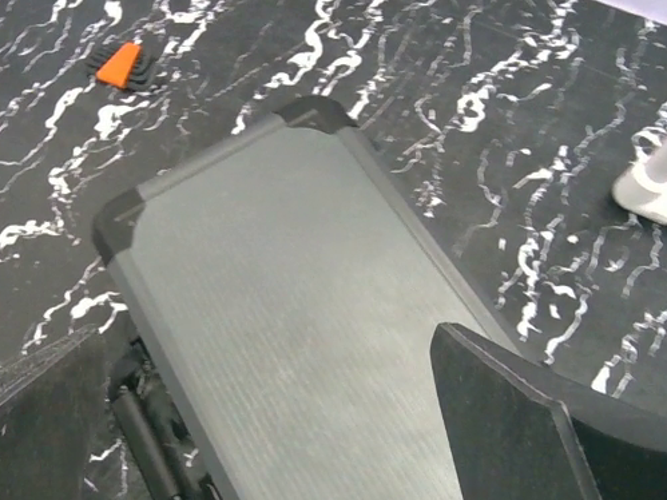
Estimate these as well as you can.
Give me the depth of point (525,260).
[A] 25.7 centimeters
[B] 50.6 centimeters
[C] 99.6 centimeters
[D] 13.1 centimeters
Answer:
B
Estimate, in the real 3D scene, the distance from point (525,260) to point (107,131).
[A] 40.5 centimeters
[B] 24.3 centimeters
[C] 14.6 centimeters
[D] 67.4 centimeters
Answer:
A
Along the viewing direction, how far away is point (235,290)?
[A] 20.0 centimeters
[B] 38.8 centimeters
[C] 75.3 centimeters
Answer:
B
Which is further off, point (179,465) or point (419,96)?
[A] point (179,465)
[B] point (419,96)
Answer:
B
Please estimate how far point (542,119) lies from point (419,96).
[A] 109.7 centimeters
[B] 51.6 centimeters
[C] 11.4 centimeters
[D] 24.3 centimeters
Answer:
C
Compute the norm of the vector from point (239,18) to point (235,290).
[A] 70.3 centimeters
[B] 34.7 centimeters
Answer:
B
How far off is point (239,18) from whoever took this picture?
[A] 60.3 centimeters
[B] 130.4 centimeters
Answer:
A
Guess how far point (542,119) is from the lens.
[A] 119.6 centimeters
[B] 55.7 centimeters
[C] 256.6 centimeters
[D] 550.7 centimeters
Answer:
B
